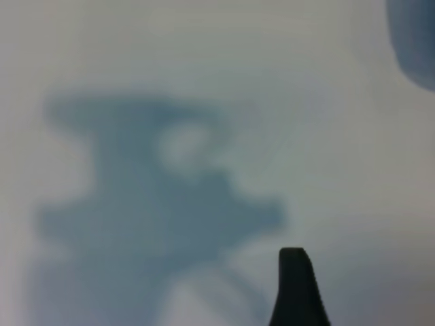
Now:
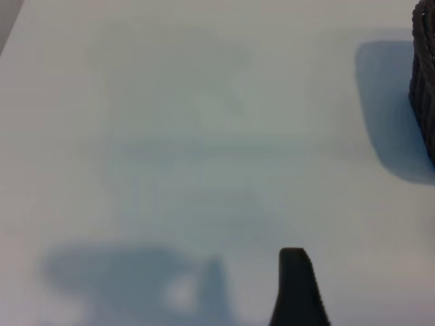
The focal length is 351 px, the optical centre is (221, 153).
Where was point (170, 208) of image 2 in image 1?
[169, 151]
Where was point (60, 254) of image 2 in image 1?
[59, 199]
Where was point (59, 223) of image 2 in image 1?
[54, 166]
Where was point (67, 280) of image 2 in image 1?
[70, 225]
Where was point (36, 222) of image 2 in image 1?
[29, 165]
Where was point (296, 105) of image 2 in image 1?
[312, 25]
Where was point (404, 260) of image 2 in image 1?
[408, 206]
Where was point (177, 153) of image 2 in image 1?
[174, 87]
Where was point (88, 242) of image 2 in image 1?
[86, 187]
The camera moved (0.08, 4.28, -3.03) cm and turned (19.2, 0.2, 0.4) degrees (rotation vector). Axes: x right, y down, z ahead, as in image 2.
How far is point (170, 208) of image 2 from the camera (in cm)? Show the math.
In image 1: (169, 151)
Lens distortion: small
With the camera's turn undone = (169, 151) rotated by (-19.2, -0.2, -0.4) degrees = (165, 273)
Disparity in y = 273 - 208 = 65 px
Pixels from centre = 273 - 153 = 120 px
Depth = (focal length · move down - pixels from centre · move ahead) / disparity = (351 · 4.28 - 120 · (-3.03)) / 65 = (1502.28 - (-363.6)) / 65 = 1865.88 / 65 = 28.7 cm
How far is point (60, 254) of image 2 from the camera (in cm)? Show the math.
In image 1: (59, 199)
Lens distortion: small
With the camera's turn undone = (59, 199) rotated by (-19.2, -0.2, -0.4) degrees = (40, 331)
Disparity in y = 331 - 254 = 77 px
Pixels from centre = 331 - 153 = 178 px
Depth = (focal length · move down - pixels from centre · move ahead) / disparity = (351 · 4.28 - 178 · (-3.03)) / 77 = (1502.28 - (-539.34)) / 77 = 2041.62 / 77 = 26.5 cm
